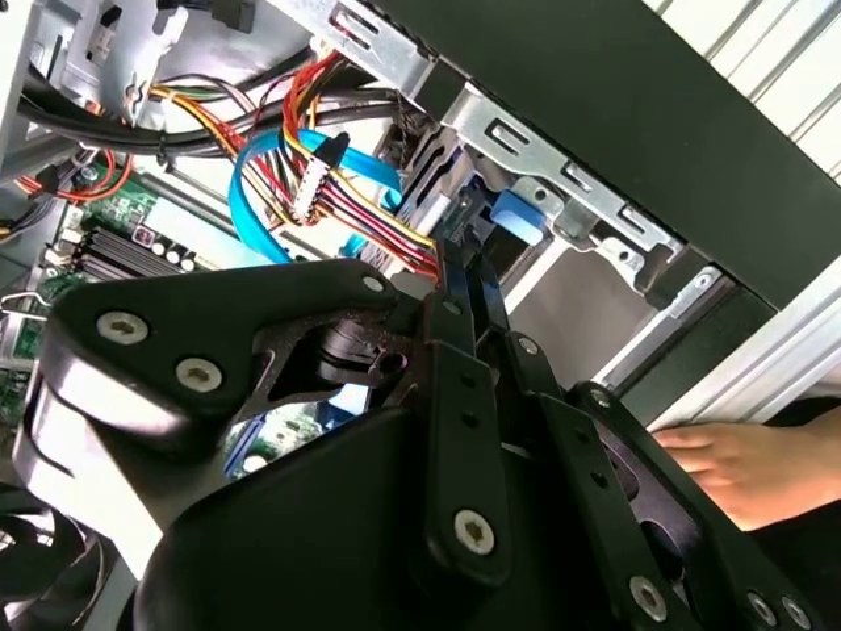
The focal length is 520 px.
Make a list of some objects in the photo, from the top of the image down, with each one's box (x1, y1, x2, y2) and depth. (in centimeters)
- metal drive bracket: [268, 0, 434, 100], 12.2 cm
- metal drive bracket: [62, 0, 188, 122], 21.5 cm
- black cable: [18, 63, 390, 158], 19.4 cm
- metal drive bracket: [442, 84, 683, 259], 13.4 cm
- black cable: [315, 103, 399, 126], 22.1 cm
- metal drive bracket: [511, 176, 645, 288], 16.7 cm
- green circuit board: [84, 179, 158, 237], 29.6 cm
- blue plastic latch: [490, 191, 544, 246], 15.2 cm
- green circuit board: [14, 273, 85, 360], 31.7 cm

